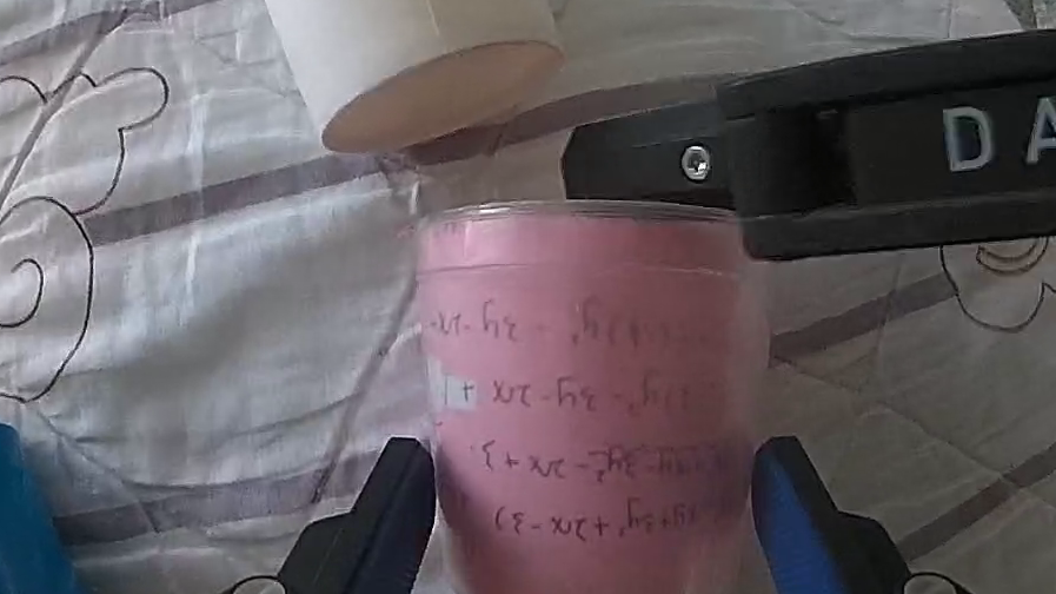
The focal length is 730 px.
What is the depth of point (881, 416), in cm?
16.8
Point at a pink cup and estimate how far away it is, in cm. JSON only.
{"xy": [593, 344], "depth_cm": 10.0}
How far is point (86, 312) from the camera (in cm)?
13.7
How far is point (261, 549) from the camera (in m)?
0.13
